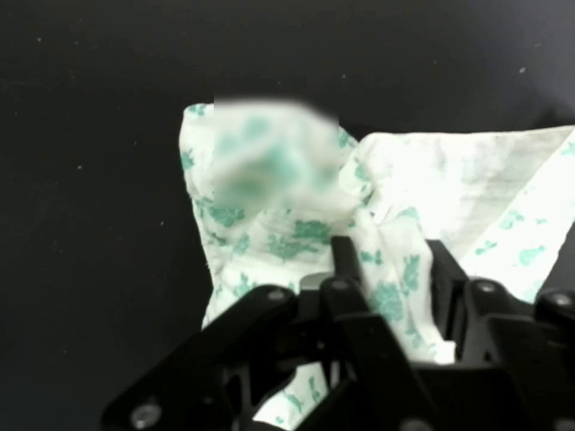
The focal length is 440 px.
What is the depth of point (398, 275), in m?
0.163
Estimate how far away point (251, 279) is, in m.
0.187
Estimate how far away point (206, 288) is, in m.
0.218
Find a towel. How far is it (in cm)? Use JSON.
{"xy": [291, 186], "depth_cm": 17.0}
